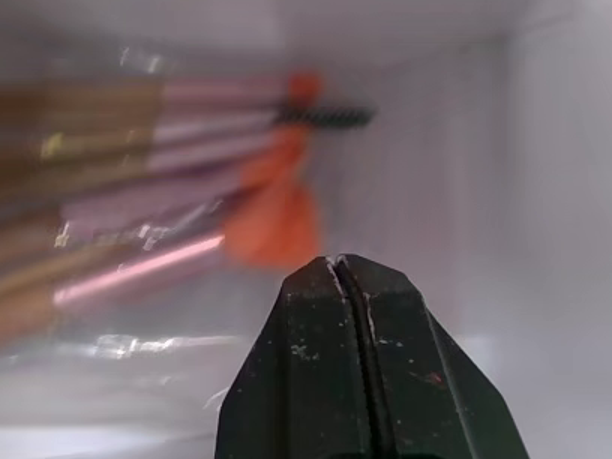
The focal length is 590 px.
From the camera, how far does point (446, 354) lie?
2.67 inches

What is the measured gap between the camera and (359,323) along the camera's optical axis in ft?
0.24

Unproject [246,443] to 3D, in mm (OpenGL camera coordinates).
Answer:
(-6, -21, -59)

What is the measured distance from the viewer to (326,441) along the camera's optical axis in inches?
2.30

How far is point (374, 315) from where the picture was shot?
0.07 metres

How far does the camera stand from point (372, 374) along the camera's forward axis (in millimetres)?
66

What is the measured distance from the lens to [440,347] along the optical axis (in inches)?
2.70

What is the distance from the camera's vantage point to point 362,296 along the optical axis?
0.246 feet

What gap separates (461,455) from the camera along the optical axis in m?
0.06

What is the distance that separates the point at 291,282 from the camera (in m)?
0.08
